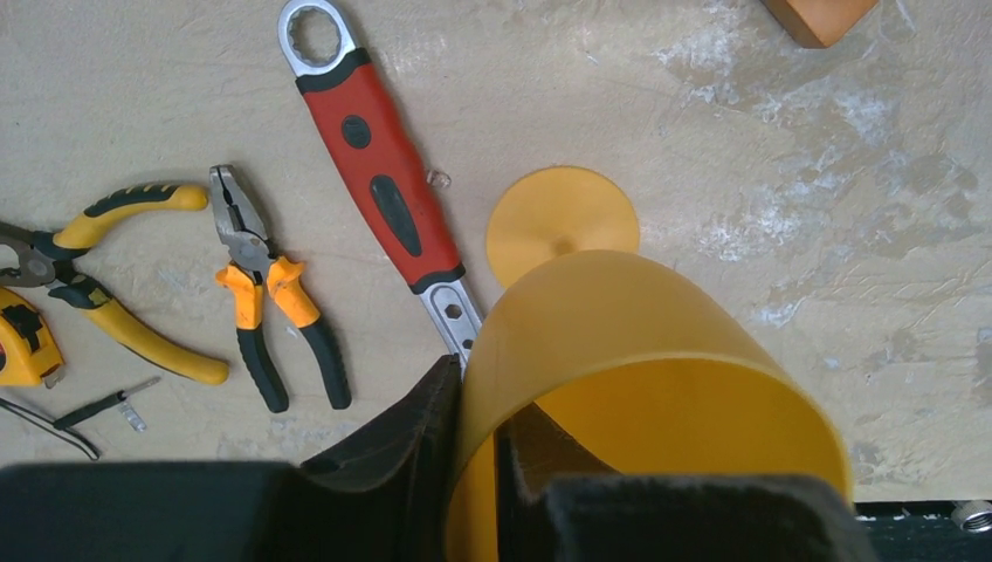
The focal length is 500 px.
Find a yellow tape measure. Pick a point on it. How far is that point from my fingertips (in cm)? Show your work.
Where the fingertips would meet: at (476, 368), depth ≈ 14.8 cm
Yellow tape measure: at (32, 362), depth ≈ 27.3 cm
Forward = object depth - fingertip depth = 27.3 - 14.8 = 12.5 cm
Right of the fingertips ≈ -25.1 cm
Down from the fingertips ≈ 1.8 cm
Straight-line distance = √(forward² + right² + down²) = √(12.5² + (-25.1)² + 1.8²) = 28.1 cm
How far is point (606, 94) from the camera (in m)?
0.217
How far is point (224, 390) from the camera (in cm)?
29.8
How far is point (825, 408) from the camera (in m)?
0.286
